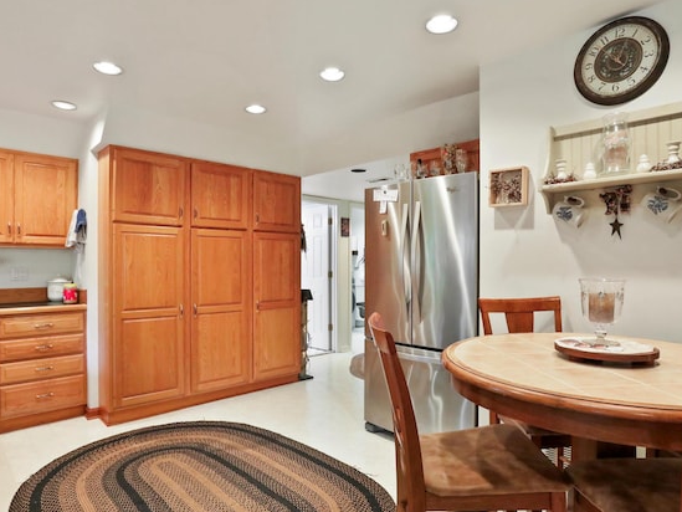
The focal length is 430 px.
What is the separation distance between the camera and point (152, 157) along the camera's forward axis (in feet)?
11.4

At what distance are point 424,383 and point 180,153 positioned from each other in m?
2.66

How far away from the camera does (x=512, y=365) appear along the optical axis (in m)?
1.37

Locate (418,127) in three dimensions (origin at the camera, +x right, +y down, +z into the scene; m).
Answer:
(0.63, -1.04, 3.51)

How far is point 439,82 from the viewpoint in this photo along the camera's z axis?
288 centimetres

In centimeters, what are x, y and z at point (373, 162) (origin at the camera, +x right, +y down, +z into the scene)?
(30, -85, 391)

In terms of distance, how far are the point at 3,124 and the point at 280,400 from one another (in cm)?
313

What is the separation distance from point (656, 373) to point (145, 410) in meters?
3.44

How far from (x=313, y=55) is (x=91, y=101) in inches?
71.0

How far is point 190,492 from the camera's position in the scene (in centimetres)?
231

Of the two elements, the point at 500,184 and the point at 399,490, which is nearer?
the point at 399,490

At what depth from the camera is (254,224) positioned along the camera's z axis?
411 cm

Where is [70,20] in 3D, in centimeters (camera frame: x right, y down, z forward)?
(-131, -114, 214)

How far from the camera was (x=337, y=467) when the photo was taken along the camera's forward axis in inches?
101

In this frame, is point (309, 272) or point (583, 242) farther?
point (309, 272)

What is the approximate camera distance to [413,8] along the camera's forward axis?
2004mm

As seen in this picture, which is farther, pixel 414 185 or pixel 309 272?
pixel 309 272

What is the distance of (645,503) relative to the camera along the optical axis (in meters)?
1.07

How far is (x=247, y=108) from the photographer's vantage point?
3412 millimetres

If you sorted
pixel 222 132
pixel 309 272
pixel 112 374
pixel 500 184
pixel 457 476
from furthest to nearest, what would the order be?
pixel 309 272 > pixel 222 132 > pixel 112 374 > pixel 500 184 > pixel 457 476

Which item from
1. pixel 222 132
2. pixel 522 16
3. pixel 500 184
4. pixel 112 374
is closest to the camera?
pixel 522 16

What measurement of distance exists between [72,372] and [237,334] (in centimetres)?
129

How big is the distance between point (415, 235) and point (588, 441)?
1668 mm
